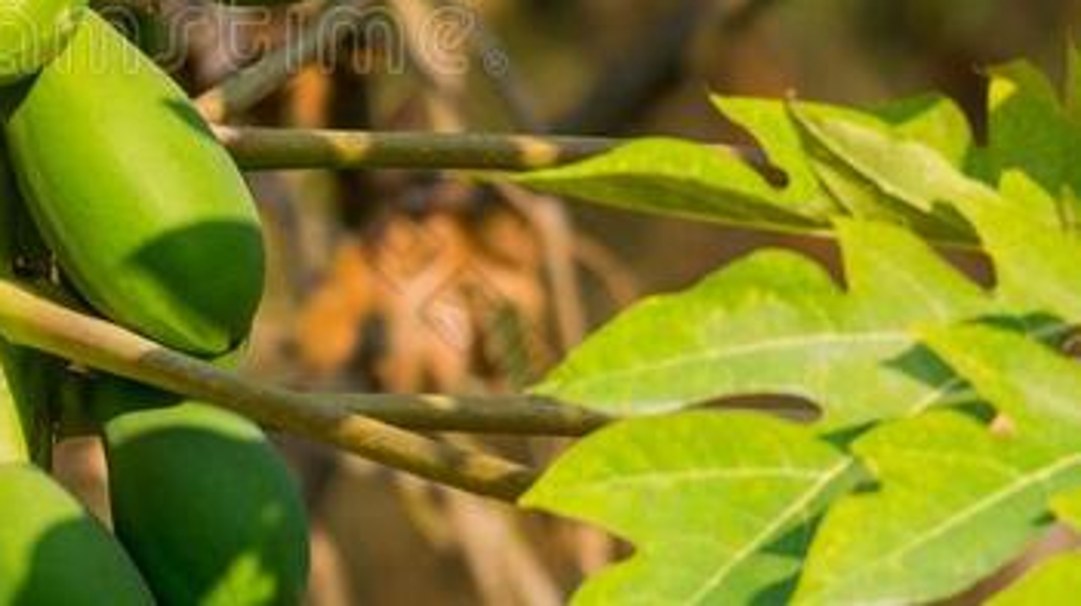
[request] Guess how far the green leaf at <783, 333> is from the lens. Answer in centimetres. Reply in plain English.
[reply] That's 190cm.
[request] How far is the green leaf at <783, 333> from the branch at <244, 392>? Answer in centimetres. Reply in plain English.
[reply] I get 26cm.
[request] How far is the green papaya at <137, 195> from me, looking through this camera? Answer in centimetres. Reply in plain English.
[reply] Maybe 206cm.
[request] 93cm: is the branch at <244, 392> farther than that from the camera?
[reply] Yes.
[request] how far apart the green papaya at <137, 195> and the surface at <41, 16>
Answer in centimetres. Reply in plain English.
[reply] Straight line: 9cm.
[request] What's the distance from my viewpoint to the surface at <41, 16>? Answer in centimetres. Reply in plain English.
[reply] Depth: 204cm.
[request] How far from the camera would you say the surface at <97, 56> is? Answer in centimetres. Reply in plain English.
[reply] It's roughly 210cm from the lens.
